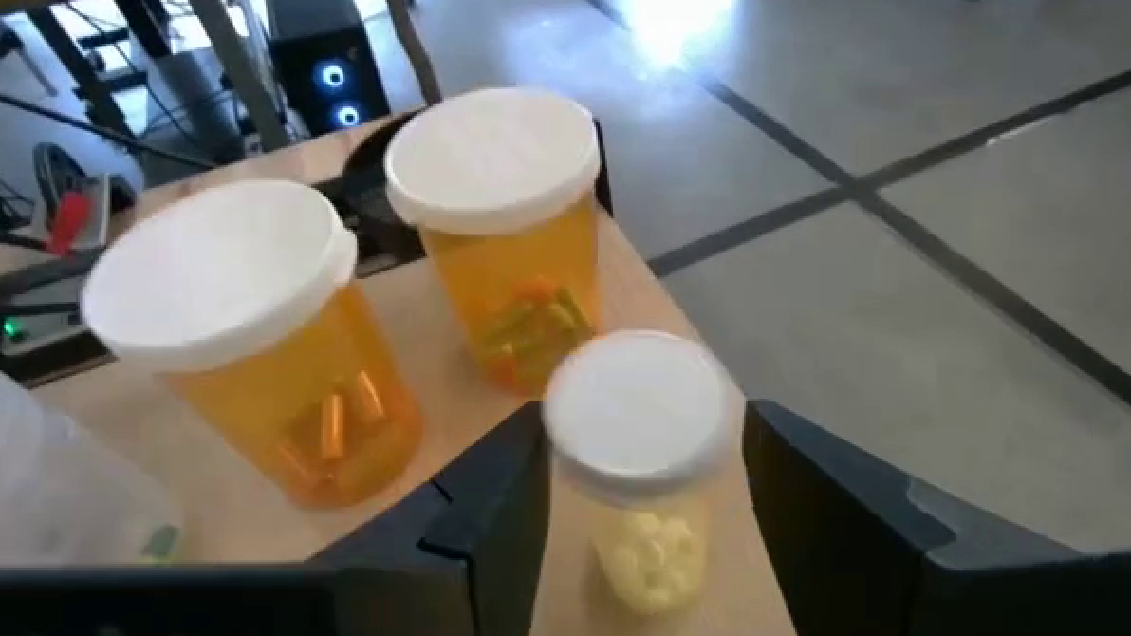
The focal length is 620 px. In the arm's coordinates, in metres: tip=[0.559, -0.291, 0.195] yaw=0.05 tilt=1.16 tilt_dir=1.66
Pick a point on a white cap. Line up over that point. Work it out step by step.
White cap: pixel (490, 162)
Where the gripper would land: (664, 432)
Gap right in the image ≈ -0.033 m
Gap up in the image ≈ 0.056 m
Image right, in the arm's axes = (cos(yaw), sin(yaw)) = (cos(0.05), sin(0.05)) = (0.999, 0.050)
Image up, in the arm's axes = (-sin(yaw), cos(yaw)) = (-0.050, 0.999)
Move = gap right × image right + gap up × image up = -0.033 × (0.999, 0.050) + 0.056 × (-0.050, 0.999) = (-0.036, 0.054) m
New position = tip + move = (0.559, -0.291) + (-0.036, 0.054) = (0.523, -0.237) m
Length of the move = √((-0.036)² + 0.054²) = 0.065 m
Lined up to begin with (within 0.02 m)? 0.065 ≥ 0.02, so no
